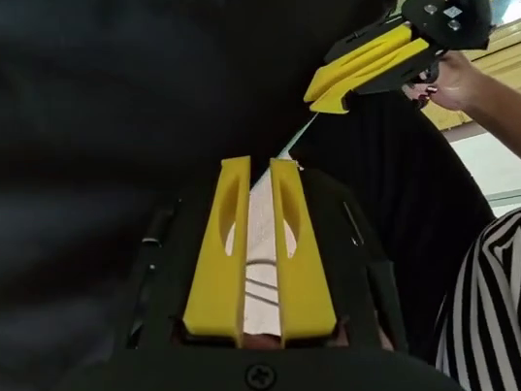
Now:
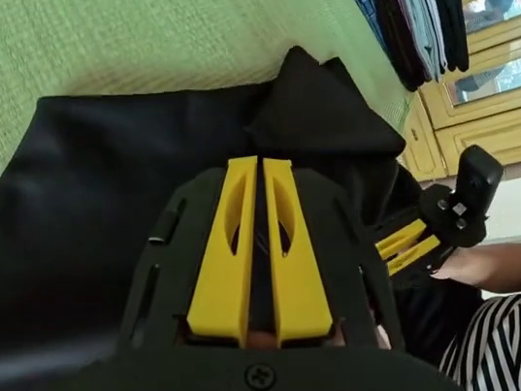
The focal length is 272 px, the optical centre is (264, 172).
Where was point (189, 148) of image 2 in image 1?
[45, 11]
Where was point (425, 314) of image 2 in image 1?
[418, 239]
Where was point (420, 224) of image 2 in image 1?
moved
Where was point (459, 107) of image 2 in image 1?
hidden
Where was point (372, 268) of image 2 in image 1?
on the gripper
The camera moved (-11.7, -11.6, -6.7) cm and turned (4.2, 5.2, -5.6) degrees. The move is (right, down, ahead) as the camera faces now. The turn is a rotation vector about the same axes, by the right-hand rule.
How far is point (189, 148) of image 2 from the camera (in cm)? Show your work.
In image 1: (45, 11)
Lens distortion: too large to triangulate
Depth by eye ≈ 21.5 cm
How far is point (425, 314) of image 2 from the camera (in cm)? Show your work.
In image 1: (418, 239)
Lens distortion: too large to triangulate
Depth by eye ≈ 36.7 cm
